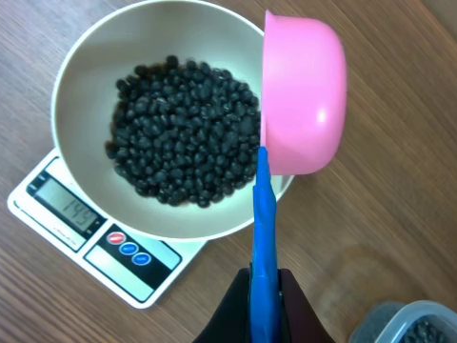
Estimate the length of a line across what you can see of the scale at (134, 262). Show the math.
Physical size ≈ 15.2 cm
Edge pixels: (32, 171), (174, 278)
Apparent size = √((174 − 32)² + (278 − 171)²) = 178 px
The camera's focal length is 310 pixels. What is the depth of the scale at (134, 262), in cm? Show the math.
Distance = focal length × physical size ÷ apparent size = 310 × 15.2 ÷ 178 = 26.5 cm
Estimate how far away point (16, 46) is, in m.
0.279
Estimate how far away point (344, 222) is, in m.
0.342
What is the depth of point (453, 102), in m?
0.386
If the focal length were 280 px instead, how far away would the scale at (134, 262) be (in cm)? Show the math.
Distance = focal length × physical size ÷ apparent size = 280 × 15.2 ÷ 178 = 23.9 cm
